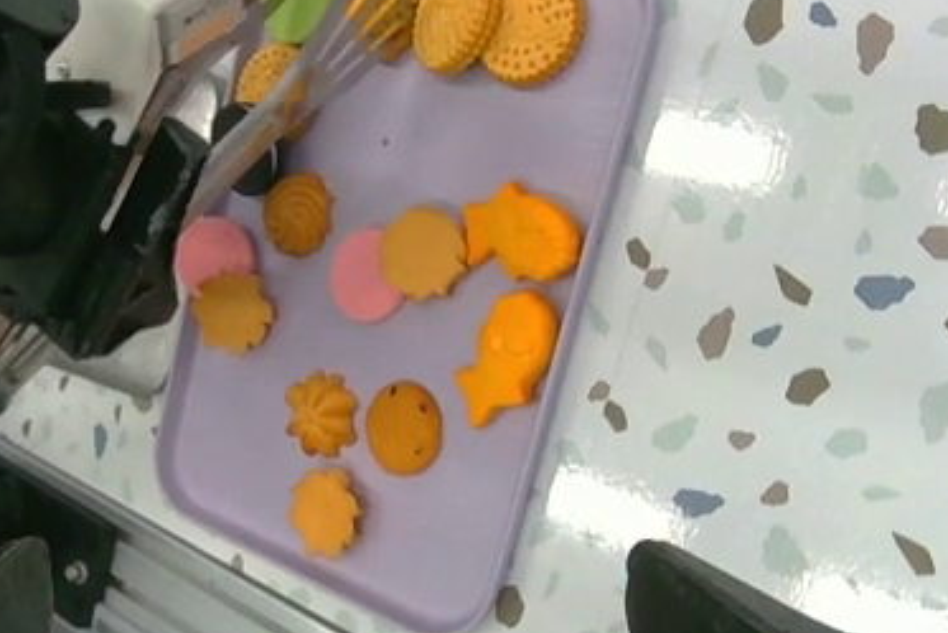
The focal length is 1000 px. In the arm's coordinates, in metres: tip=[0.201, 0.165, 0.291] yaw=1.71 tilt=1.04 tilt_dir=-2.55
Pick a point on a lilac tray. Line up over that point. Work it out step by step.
Lilac tray: at (413, 136)
Where the gripper would land: (793, 497)
Error right in the image ≈ -0.162 m
Error up in the image ≈ 0.163 m
Image right, in the arm's axes = (cos(yaw), sin(yaw)) = (cos(1.71), sin(1.71)) = (-0.139, 0.990)
Image up, in the arm's axes = (-sin(yaw), cos(yaw)) = (-0.990, -0.139)
Move = error right × image right + error up × image up = -0.162 × (-0.139, 0.990) + 0.163 × (-0.990, -0.139) = (-0.139, -0.183) m
Target = tip + move = (0.201, 0.165) + (-0.139, -0.183) = (0.062, -0.018) m
Length of the move = √((-0.139)² + (-0.183)²) = 0.230 m
Already lined up (within 0.02 m)? 0.230 ≥ 0.02, so no
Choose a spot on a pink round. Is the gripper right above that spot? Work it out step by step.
Pink round: at (362, 288)
Where the gripper would land: (793, 497)
Error right in the image ≈ -0.188 m
Error up in the image ≈ 0.094 m
Image right, in the arm's axes = (cos(yaw), sin(yaw)) = (cos(1.71), sin(1.71)) = (-0.139, 0.990)
Image up, in the arm's axes = (-sin(yaw), cos(yaw)) = (-0.990, -0.139)
Move = error right × image right + error up × image up = -0.188 × (-0.139, 0.990) + 0.094 × (-0.990, -0.139) = (-0.067, -0.199) m
Target = tip + move = (0.201, 0.165) + (-0.067, -0.199) = (0.134, -0.034) m
Length of the move = √((-0.067)² + (-0.199)²) = 0.210 m
Lined up (within 0.02 m)? 0.210 ≥ 0.02, so no
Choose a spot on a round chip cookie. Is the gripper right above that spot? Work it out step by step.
Round chip cookie: at (537, 39)
Where the gripper would land: (793, 497)
Error right in the image ≈ -0.093 m
Error up in the image ≈ 0.188 m
Image right, in the arm's axes = (cos(yaw), sin(yaw)) = (cos(1.71), sin(1.71)) = (-0.139, 0.990)
Image up, in the arm's axes = (-sin(yaw), cos(yaw)) = (-0.990, -0.139)
Move = error right × image right + error up × image up = -0.093 × (-0.139, 0.990) + 0.188 × (-0.990, -0.139) = (-0.173, -0.118) m
Target = tip + move = (0.201, 0.165) + (-0.173, -0.118) = (0.028, 0.047) m
Length of the move = √((-0.173)² + (-0.118)²) = 0.209 m
Lined up (within 0.02 m)? 0.209 ≥ 0.02, so no
